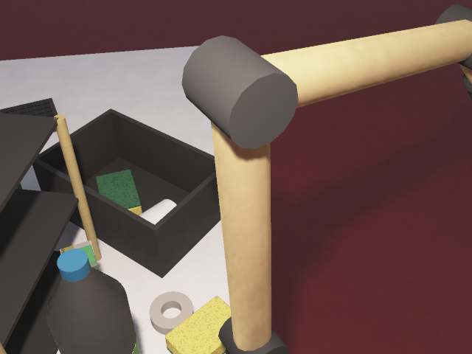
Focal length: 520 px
What is the distance between the bottle seen at <89, 310> and the sponge seen at <120, 189>, measured point to point? Measure in centimeters. Format: JSON Answer: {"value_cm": 49.0}
Estimate the true distance between the spot at pixel <258, 339> and the spot at pixel <233, 353>. Measure in centimeters. Format: JSON Answer: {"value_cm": 5.6}
What's the distance from my viewpoint to the bottle seen at <89, 310>? Measure in centimeters. Format: JSON Answer: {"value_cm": 53.6}
If I'm looking through this camera, how far away is the spot at pixel <152, 214>? Measure in centimeters. Format: JSON Answer: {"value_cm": 90.5}
What's the distance between the spot at pixel <152, 214> and the spot at pixel <207, 296>? Measure in centimeters. Format: JSON Answer: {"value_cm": 17.0}
Verify: the sponge seen at <120, 189> has smaller depth from the camera than the spot at pixel <256, 39>. Format: JSON Answer: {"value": true}
What distance separates the spot at pixel <258, 339> from the camera? Measure in centimeters. Format: JSON Answer: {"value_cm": 64.1}
Is the spot at pixel <233, 353> less than 200 cm away from where the picture was taken? Format: JSON Answer: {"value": true}
